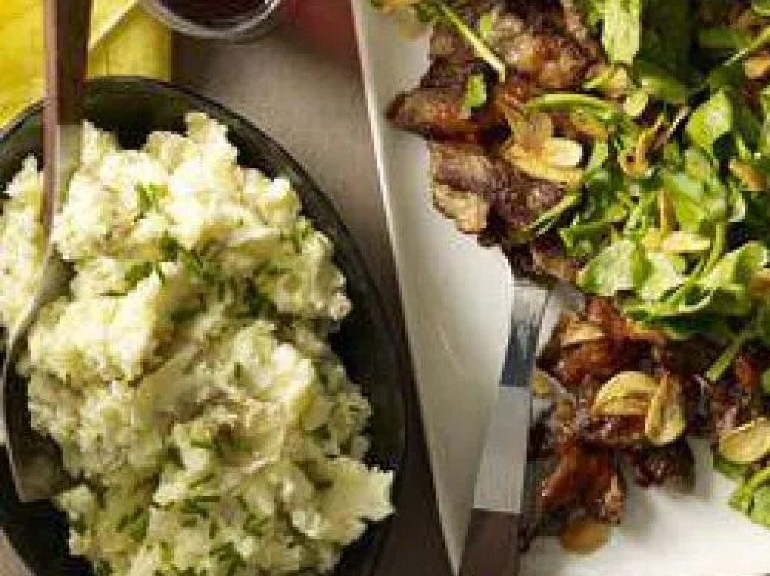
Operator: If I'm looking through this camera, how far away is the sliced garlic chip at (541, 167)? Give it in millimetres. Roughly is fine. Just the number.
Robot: 888
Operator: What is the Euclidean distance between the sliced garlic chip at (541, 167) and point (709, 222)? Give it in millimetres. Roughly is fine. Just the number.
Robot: 68
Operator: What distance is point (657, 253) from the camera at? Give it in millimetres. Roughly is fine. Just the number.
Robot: 869
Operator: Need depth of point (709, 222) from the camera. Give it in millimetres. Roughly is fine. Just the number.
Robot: 861
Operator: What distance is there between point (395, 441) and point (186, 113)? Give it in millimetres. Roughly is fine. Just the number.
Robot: 137
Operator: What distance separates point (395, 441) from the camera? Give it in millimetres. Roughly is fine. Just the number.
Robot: 862
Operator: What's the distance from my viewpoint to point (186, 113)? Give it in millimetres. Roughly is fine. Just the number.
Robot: 863
